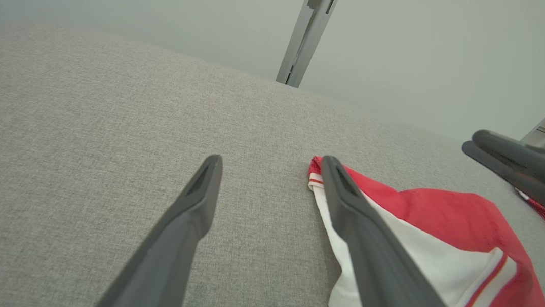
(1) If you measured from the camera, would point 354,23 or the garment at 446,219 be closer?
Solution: garment at 446,219
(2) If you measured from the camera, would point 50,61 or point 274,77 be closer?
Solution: point 50,61
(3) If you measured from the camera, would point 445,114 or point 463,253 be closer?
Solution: point 463,253
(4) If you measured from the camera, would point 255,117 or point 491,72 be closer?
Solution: point 255,117
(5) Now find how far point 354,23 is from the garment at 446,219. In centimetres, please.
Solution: 59.6
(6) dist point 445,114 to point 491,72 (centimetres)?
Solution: 18.0
